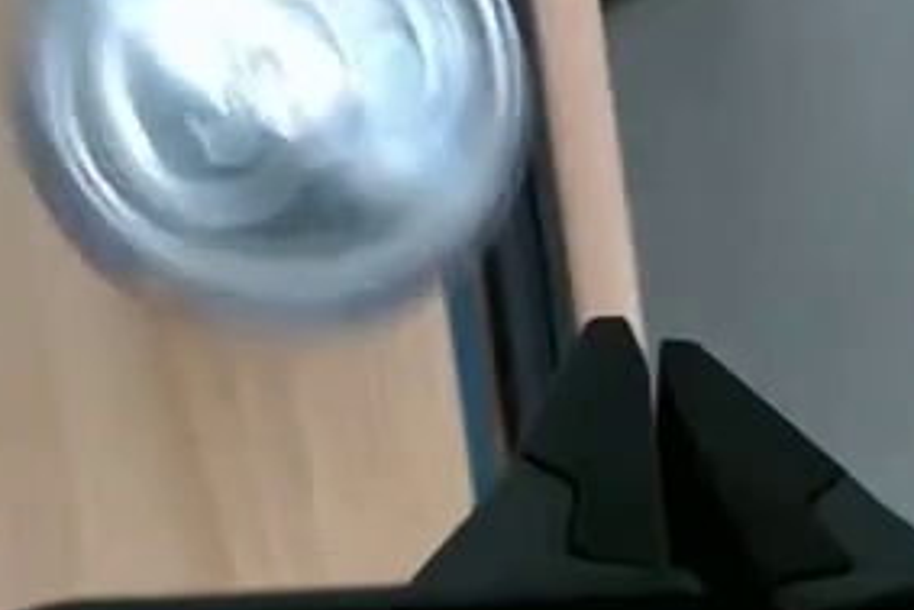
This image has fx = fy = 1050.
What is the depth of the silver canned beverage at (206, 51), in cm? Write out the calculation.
Actual size ≈ 5.8 cm
Opposite edges: (26, 13), (528, 120)
Size in the image = √((528 − 26)² + (120 − 13)²) = 513 px
Depth = focal length × actual size ÷ size in the image = 1050 × 5.8 ÷ 513 = 11.9 cm
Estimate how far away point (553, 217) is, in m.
0.273
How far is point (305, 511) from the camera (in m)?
0.235
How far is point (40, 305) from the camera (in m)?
0.225
